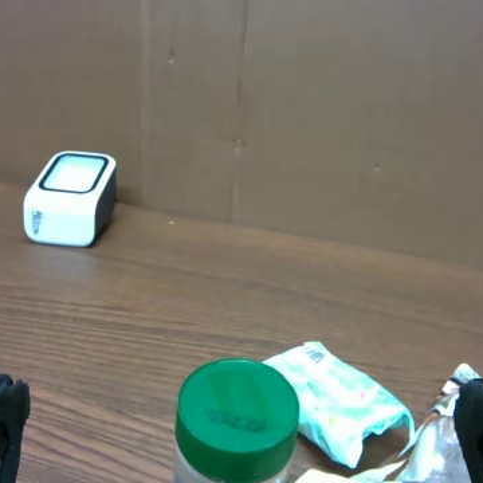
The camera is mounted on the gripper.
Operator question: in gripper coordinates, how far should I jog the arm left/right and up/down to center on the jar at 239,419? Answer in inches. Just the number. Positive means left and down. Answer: [0.2, 4.0]
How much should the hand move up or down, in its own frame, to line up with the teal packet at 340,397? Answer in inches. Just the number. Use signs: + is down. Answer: 6.6
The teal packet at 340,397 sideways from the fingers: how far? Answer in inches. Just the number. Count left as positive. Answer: -2.6
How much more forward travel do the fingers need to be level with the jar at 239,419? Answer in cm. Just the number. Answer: 8.9
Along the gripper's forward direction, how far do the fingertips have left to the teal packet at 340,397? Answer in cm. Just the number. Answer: 17.1
